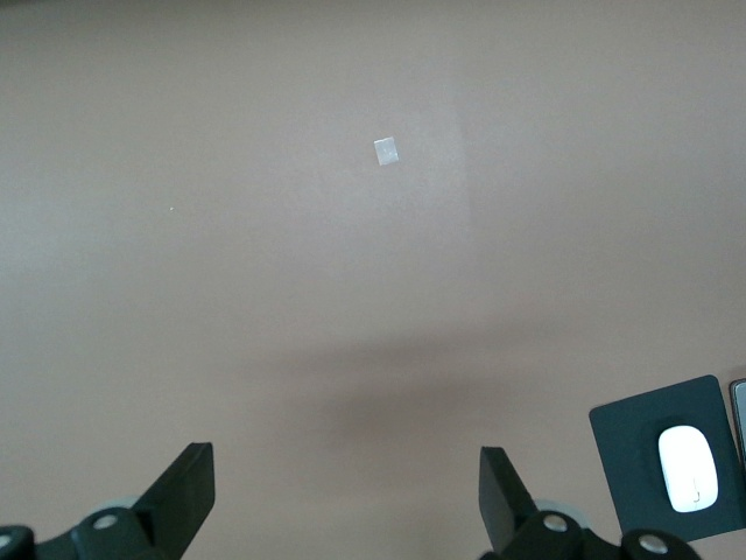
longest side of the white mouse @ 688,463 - 11cm
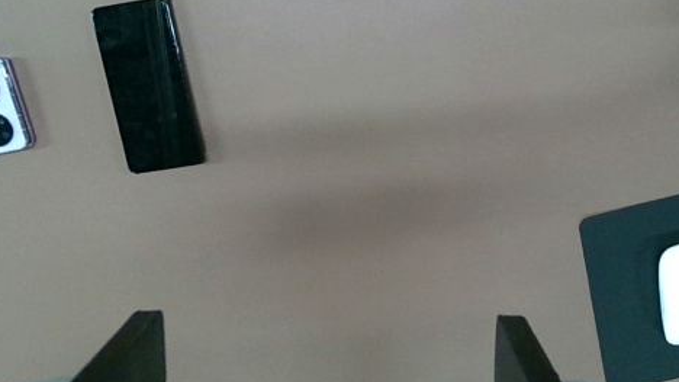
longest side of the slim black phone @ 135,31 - 15cm
